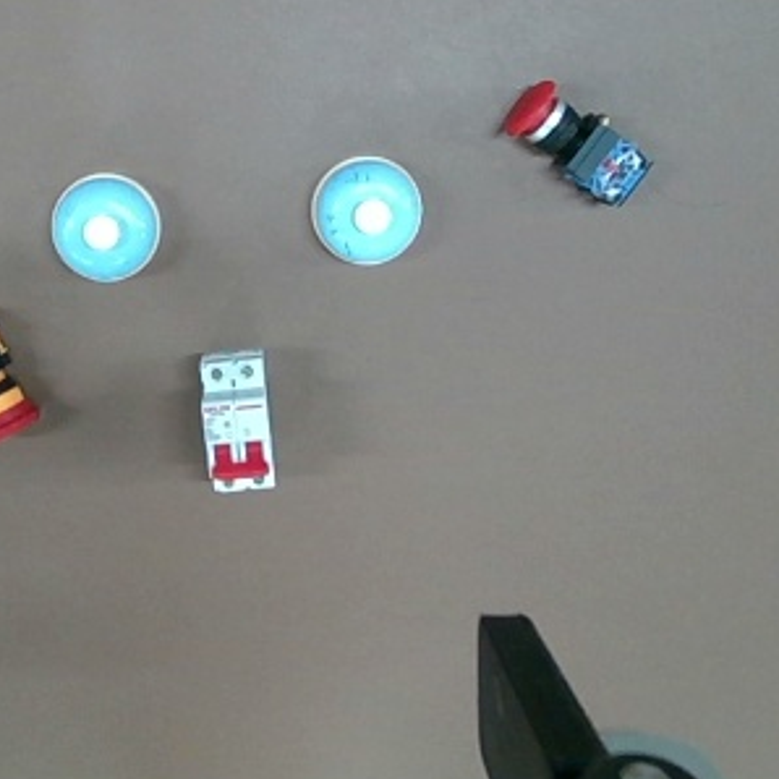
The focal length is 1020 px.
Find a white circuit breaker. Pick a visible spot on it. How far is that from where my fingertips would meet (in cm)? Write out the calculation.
Where the fingertips would meet: at (179, 636), depth: about 16.4 cm
White circuit breaker: at (231, 375), depth: about 57.6 cm
Ahead = object depth - fingertip depth = 57.6 - 16.4 = 41.2 cm
Right of the fingertips: about 0.2 cm
Down from the fingertips: about 0.1 cm
Total distance = sqrt(ahead^2 + right^2 + down^2) = sqrt(41.2^2 + 0.2^2 + 0.1^2) = 41.2 cm
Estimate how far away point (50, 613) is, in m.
0.641
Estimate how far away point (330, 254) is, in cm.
60.9
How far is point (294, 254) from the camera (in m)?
0.610
